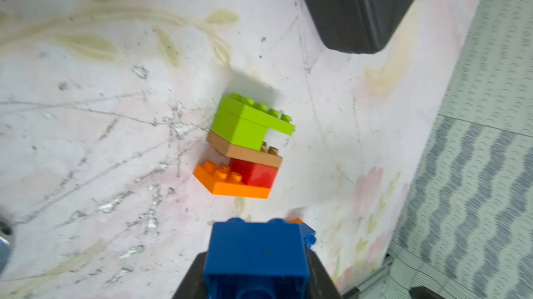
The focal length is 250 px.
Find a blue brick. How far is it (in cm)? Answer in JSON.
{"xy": [256, 273], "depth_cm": 7.4}
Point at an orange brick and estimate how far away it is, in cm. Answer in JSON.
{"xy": [221, 181], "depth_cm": 19.0}
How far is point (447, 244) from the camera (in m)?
0.637
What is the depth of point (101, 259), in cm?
18.0
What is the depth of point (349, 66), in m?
0.310
